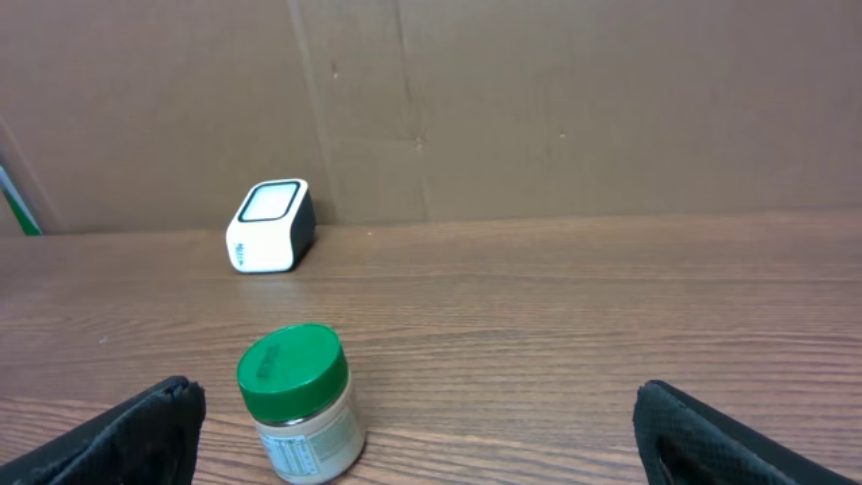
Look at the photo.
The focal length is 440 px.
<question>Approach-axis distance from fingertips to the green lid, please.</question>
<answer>Roughly 13.5 centimetres.</answer>
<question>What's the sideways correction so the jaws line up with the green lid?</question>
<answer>8.3 centimetres to the left, roughly.</answer>
